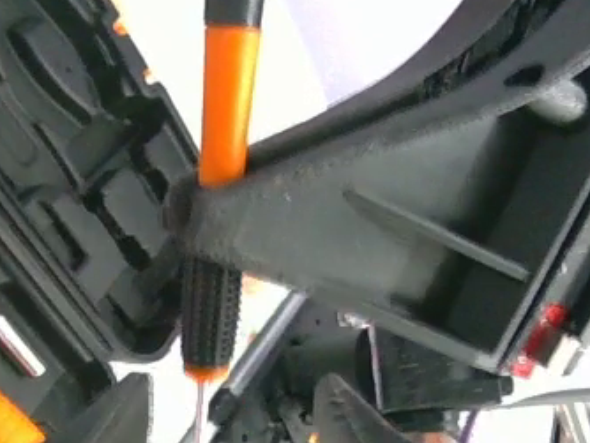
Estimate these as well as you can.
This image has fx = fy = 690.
Point (532, 52) — depth?
[1] 100 mm
[2] 162 mm
[3] 62 mm
2
Point (7, 438) — depth?
[1] 265 mm
[2] 189 mm
1
Point (57, 37) — depth?
[1] 586 mm
[2] 370 mm
2
Point (334, 119) — depth?
[1] 269 mm
[2] 166 mm
[3] 103 mm
[4] 64 mm
2
